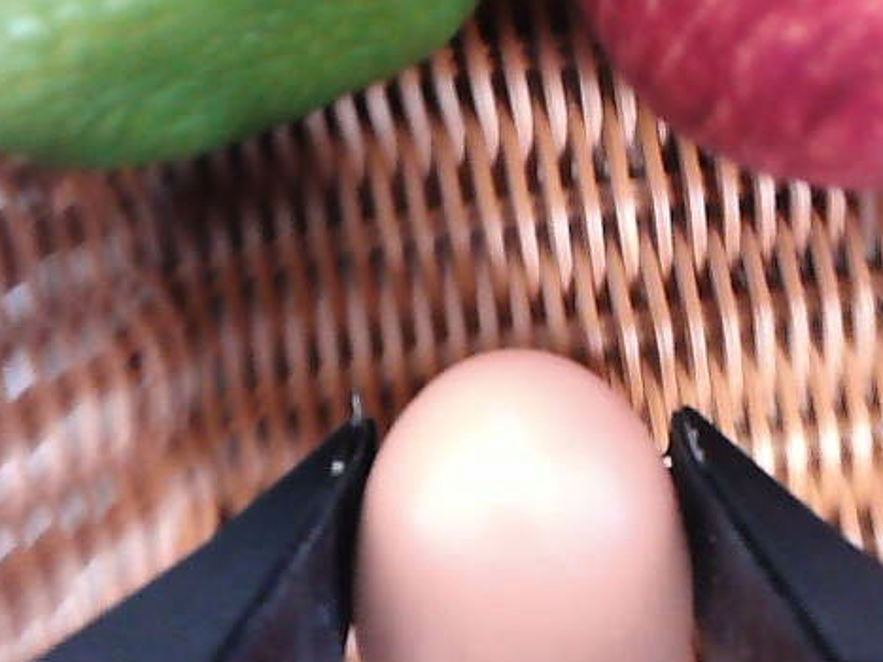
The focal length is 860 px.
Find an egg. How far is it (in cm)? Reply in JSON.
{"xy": [524, 558], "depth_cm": 9.1}
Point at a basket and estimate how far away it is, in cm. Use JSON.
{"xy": [133, 341], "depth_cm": 13.0}
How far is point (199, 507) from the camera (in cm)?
13.8
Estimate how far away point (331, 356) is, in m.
0.138
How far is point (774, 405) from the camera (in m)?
0.139
